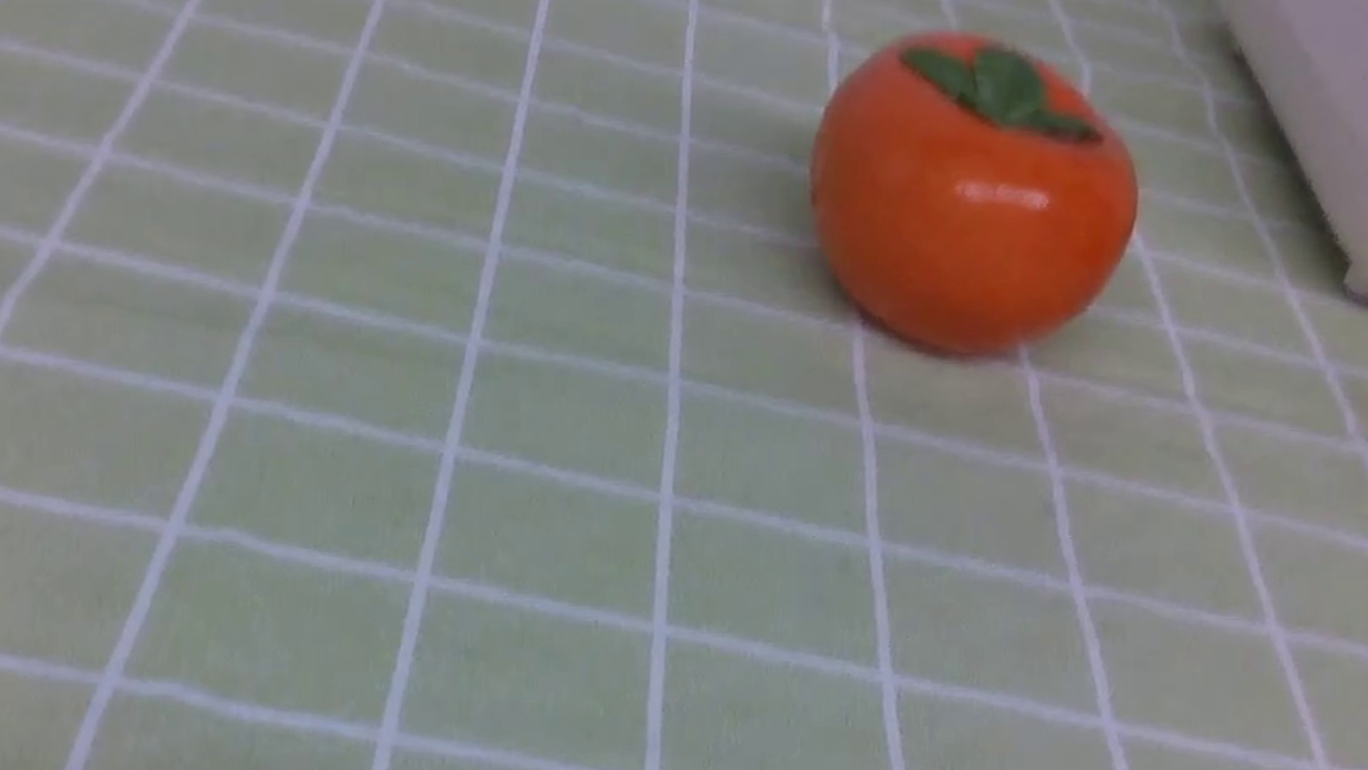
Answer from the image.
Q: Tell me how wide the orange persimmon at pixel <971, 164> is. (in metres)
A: approx. 0.079 m
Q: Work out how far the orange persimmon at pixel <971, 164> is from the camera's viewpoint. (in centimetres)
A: approx. 35.3 cm
